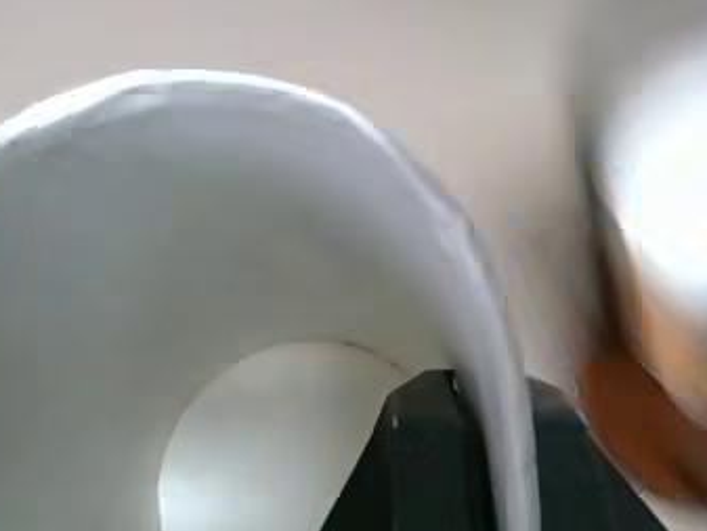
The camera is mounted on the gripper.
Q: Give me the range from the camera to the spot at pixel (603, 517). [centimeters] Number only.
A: 6.2
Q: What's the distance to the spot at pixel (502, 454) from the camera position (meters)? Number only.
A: 0.066
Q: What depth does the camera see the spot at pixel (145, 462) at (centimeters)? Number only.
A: 12.9
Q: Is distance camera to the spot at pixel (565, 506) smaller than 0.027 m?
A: no
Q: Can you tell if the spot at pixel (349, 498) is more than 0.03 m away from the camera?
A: yes
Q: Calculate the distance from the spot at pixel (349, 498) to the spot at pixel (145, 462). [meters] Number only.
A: 0.071
